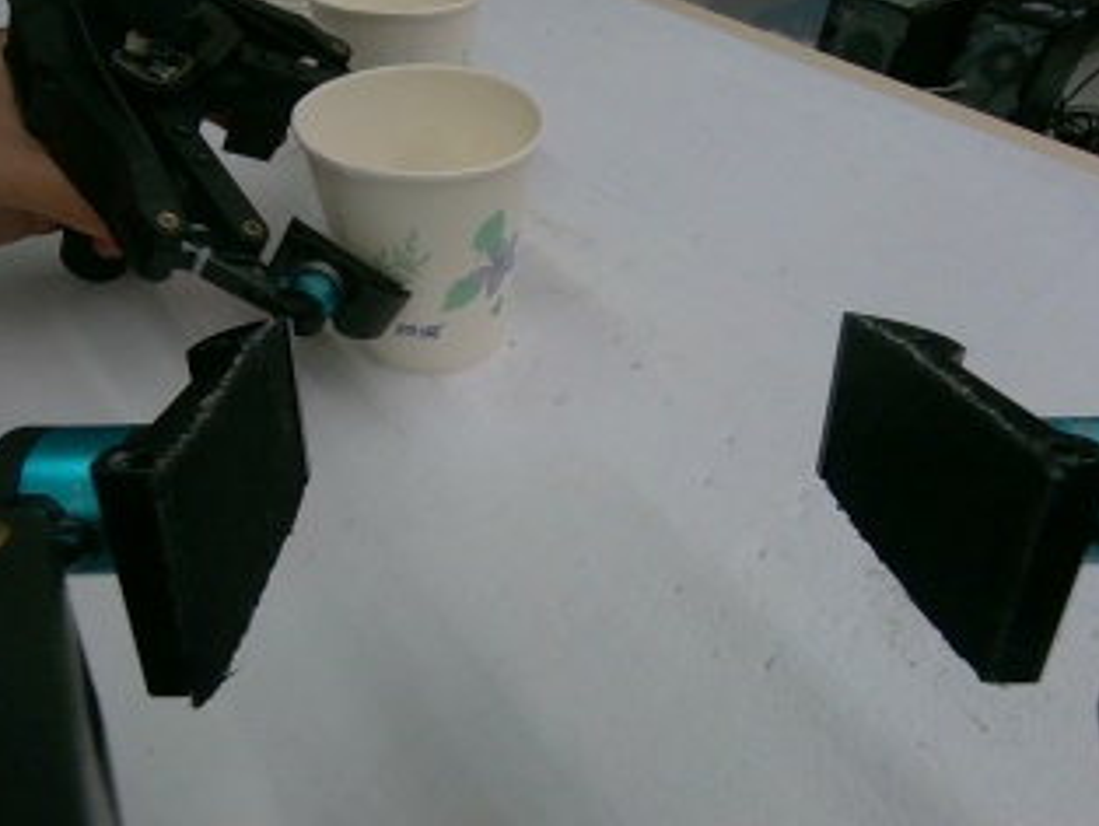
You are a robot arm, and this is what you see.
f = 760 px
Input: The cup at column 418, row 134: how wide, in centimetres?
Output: 5.7 cm
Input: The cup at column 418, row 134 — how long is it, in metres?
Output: 0.096 m
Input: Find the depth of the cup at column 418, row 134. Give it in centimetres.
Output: 25.2 cm
